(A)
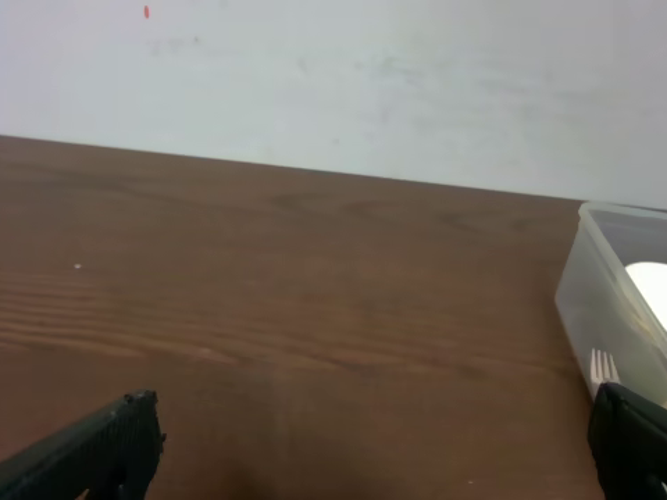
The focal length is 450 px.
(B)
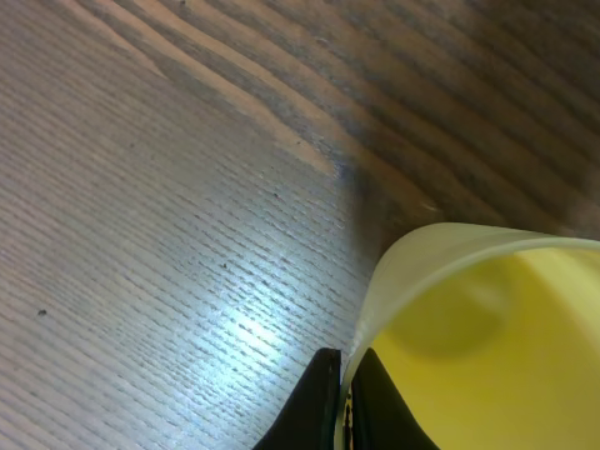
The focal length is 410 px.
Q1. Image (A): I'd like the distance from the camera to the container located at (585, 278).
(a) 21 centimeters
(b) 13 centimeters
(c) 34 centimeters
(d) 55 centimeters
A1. (c)

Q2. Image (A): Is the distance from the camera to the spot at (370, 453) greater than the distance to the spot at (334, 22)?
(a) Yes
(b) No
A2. (b)

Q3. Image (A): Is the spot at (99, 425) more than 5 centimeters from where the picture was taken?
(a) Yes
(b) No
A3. (a)

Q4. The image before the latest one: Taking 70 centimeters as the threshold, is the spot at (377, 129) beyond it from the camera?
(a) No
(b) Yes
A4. (a)

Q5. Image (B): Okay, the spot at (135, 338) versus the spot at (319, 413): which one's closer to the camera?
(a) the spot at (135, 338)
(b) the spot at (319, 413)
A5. (b)

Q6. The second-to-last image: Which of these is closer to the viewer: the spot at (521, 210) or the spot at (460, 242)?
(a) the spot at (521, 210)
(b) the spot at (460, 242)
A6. (b)

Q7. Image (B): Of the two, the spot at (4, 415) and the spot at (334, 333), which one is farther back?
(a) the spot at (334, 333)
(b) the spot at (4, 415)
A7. (b)

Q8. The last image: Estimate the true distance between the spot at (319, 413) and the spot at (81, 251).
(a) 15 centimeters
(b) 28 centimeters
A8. (a)

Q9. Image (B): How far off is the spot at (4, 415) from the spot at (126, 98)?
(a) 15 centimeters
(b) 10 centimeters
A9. (a)

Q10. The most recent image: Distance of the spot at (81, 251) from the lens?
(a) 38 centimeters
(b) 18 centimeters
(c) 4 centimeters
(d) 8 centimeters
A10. (b)

